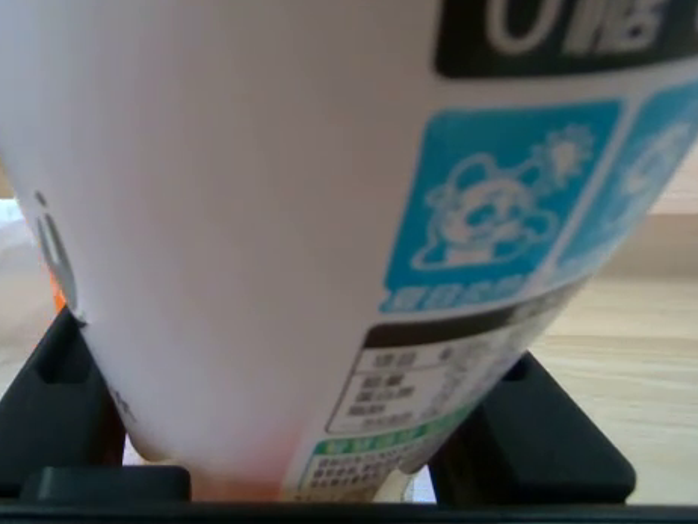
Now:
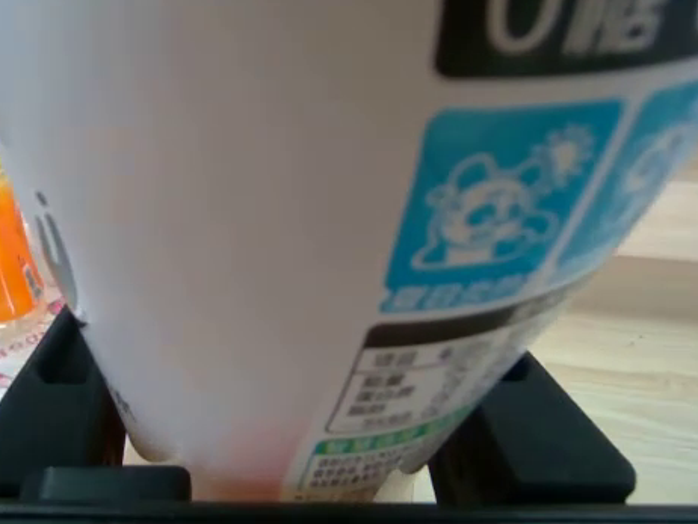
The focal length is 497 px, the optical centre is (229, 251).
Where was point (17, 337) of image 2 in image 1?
hidden
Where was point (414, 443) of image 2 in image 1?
on the gripper
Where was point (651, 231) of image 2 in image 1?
out of view
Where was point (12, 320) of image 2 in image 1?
hidden
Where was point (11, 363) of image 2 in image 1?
hidden
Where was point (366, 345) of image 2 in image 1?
on the gripper
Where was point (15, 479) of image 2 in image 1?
on the gripper
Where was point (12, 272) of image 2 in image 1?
hidden
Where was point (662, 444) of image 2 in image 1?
out of view
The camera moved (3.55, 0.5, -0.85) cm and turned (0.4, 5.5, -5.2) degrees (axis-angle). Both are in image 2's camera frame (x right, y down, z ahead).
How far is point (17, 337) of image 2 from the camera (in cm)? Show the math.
Match in image 1: hidden, so can't triangulate
Estimated depth ≈ 42.1 cm
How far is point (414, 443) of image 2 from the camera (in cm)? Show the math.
Match in image 1: it moves with the camera, so can't triangulate
Estimated depth ≈ 7.1 cm
